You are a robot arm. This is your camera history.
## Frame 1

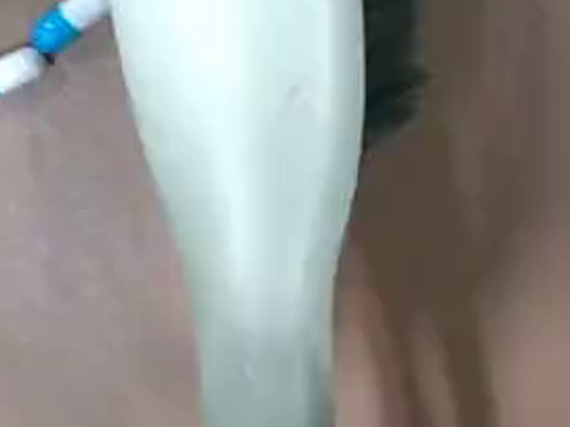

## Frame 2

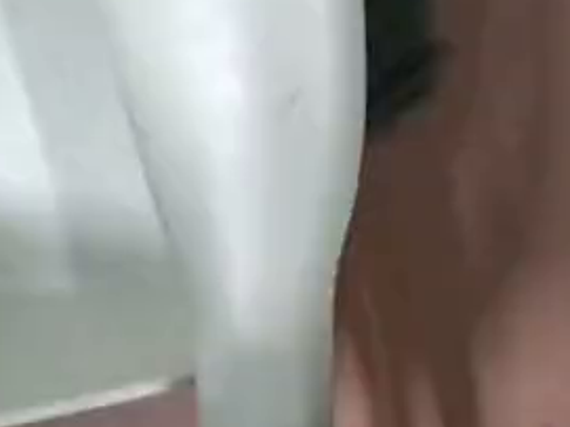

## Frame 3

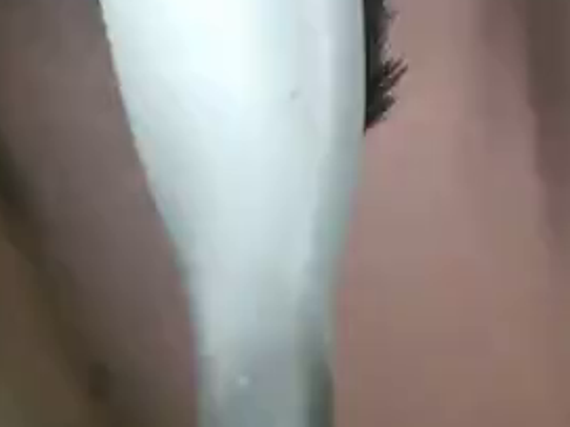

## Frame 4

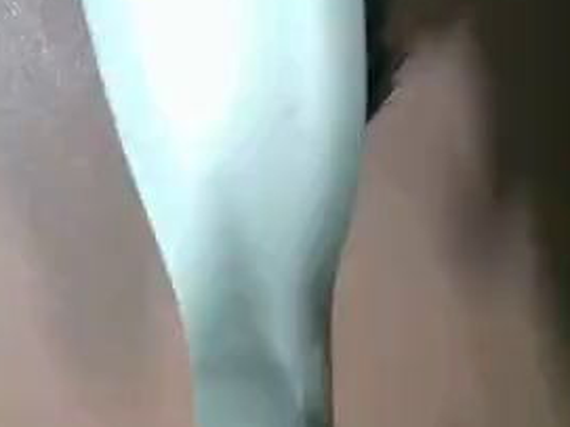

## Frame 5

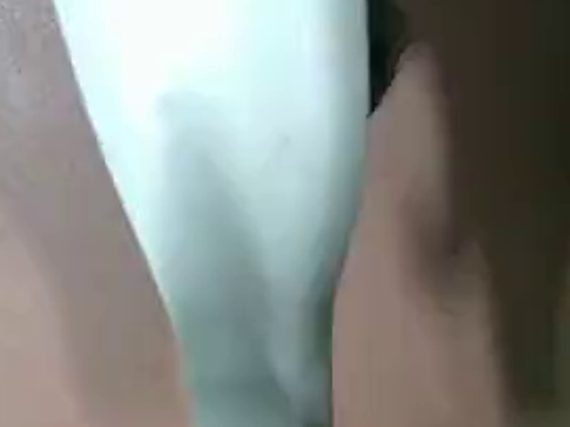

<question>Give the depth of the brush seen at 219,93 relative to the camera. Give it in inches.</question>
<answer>4.4</answer>
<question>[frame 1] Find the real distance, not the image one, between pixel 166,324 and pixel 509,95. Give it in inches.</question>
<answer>3.7</answer>
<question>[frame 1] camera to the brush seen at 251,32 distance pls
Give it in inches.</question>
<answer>4.3</answer>
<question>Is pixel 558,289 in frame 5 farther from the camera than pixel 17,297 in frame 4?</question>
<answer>No</answer>
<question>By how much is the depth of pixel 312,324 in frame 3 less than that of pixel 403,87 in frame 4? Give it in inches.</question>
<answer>1.9</answer>
